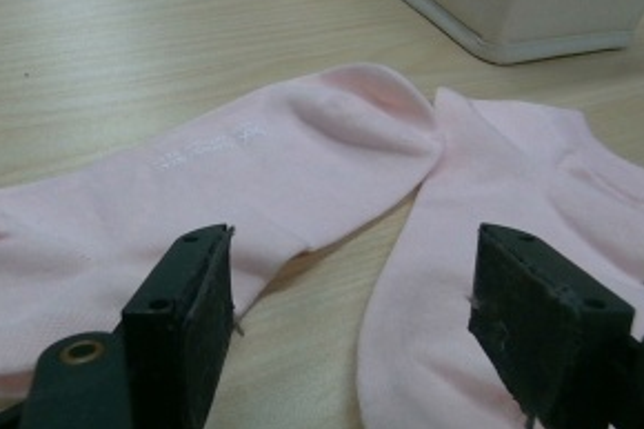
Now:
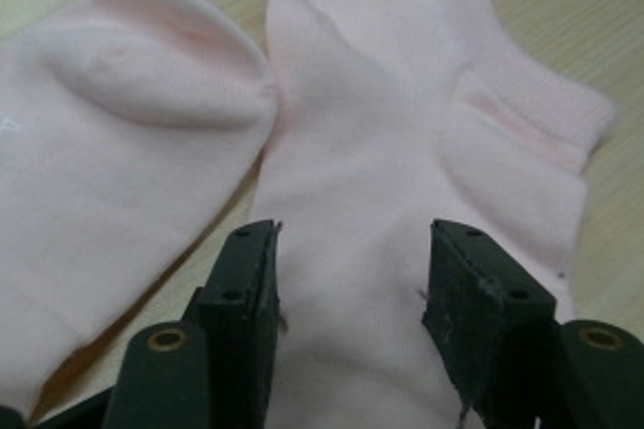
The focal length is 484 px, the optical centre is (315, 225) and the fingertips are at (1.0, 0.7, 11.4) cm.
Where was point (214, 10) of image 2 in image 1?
[410, 85]
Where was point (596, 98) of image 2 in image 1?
out of view
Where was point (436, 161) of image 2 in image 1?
[547, 200]
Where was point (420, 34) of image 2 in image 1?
[537, 129]
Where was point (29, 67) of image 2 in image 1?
[276, 103]
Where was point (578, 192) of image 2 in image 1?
out of view
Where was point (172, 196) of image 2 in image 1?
[366, 186]
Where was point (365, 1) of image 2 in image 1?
[498, 106]
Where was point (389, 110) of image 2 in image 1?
[514, 165]
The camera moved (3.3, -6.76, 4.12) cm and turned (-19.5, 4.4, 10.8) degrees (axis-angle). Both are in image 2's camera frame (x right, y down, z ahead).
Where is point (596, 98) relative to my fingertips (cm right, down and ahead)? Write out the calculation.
Same point in image 1: out of view, so can't triangulate
Depth by eye ≈ 13.9 cm
Right of the camera = (x − centre x) × depth / focal length = (596 − 315) × 13.9 / 484 = 8.1 cm
Down from the camera = (y − centre y) × depth / focal length = (98 − 225) × 13.9 / 484 = -3.6 cm
Offset = (right, down, depth) − fingertips = (8.1, -3.6, 13.9) − (1.0, 0.7, 11.4) = (7.1, -4.3, 2.5) cm
Between the fingers? no
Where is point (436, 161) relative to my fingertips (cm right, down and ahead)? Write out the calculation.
Same point in image 1: (547, 200)
Lens distortion: small
With the camera's turn undone = (547, 200) rotated by (19.5, -4.4, -10.8) degrees = (497, -14)
Disparity in y = -14 − 161 = -175 px
Pixels from centre = -14 − 225 = -239 px
Depth = (focal length × move down − pixels from centre × move ahead) / disparity = (484 × (-6.76) − (-239) × 4.12) / (-175) = (-3271.84 − (-984.68)) / (-175) = -2287.16 / (-175) = 13.1 cm
Right of the camera = (x − centre x) × depth / focal length = (436 − 315) × 13.1 / 484 = 3.3 cm
Down from the camera = (y − centre y) × depth / focal length = (161 − 225) × 13.1 / 484 = -1.7 cm
Offset = (right, down, depth) − fingertips = (3.3, -1.7, 13.1) − (1.0, 0.7, 11.4) = (2.3, -2.4, 1.7) cm
Between the fingers? no
